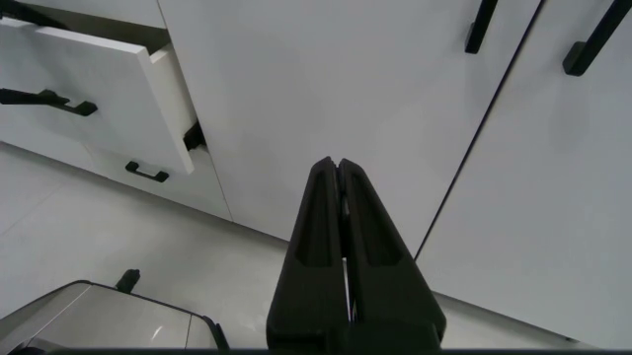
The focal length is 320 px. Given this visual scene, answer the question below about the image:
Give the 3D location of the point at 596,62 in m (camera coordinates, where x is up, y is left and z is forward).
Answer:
(0.102, -0.254, 0.283)

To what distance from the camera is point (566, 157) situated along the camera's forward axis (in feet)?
1.165

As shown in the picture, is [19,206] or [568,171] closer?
[568,171]

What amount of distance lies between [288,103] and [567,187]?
1.188ft

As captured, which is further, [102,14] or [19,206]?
[19,206]

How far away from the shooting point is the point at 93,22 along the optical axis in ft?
1.508

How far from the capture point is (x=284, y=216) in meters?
0.640

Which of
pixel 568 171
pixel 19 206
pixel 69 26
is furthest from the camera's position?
pixel 19 206

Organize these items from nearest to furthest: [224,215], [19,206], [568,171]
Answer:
1. [568,171]
2. [224,215]
3. [19,206]

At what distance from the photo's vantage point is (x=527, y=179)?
39.3 centimetres

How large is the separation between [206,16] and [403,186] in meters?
0.344

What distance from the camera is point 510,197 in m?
0.421

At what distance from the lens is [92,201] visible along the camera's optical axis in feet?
2.995

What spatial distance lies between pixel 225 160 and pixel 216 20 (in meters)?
0.252

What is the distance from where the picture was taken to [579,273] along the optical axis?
47.9cm

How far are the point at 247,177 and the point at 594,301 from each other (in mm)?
614

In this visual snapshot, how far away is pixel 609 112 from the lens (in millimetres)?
309

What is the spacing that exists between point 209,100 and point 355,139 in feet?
0.744

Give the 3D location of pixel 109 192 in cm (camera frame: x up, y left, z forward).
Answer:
(-4.7, 58.9, 92.7)

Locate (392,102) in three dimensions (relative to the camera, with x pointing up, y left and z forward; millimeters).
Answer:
(88, -95, 380)

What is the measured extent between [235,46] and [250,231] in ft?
1.694

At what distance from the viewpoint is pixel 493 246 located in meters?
0.498
